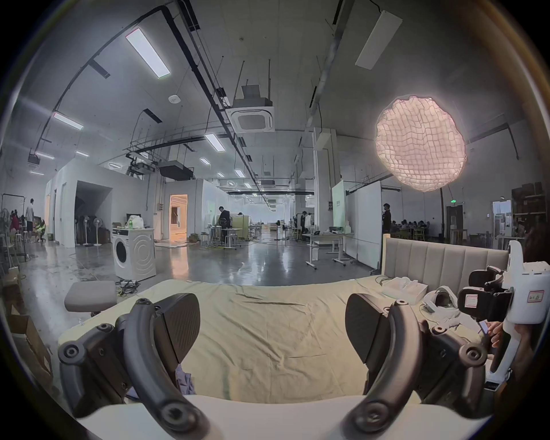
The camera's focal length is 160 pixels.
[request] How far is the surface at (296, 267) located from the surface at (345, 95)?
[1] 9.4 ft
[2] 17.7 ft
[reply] 2
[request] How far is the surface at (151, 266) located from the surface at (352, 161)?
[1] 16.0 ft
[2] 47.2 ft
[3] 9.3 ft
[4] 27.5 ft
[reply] 4
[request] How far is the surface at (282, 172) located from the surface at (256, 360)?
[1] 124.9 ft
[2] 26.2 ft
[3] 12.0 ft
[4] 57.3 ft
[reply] 2
